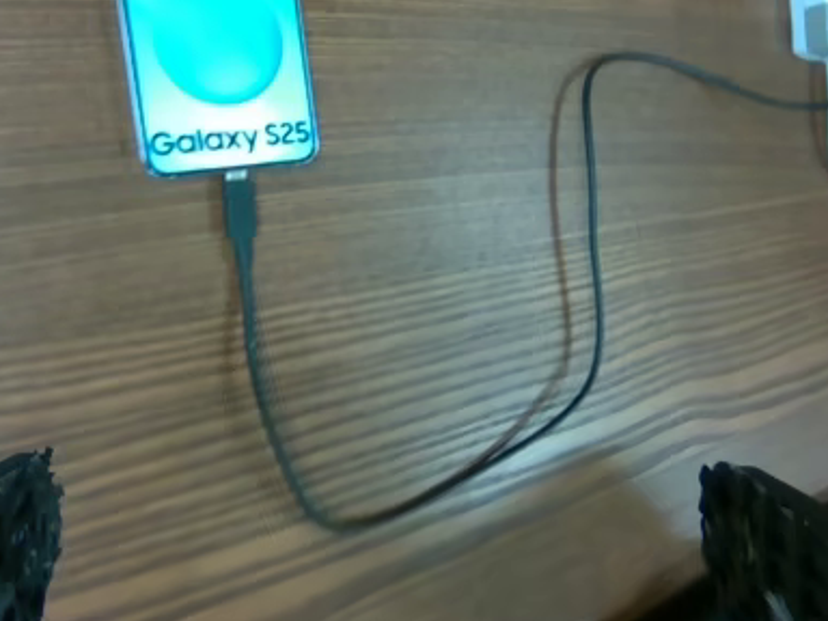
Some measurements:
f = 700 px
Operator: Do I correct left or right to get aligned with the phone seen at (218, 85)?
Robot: left
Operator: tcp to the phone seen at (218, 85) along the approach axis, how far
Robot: 20 cm
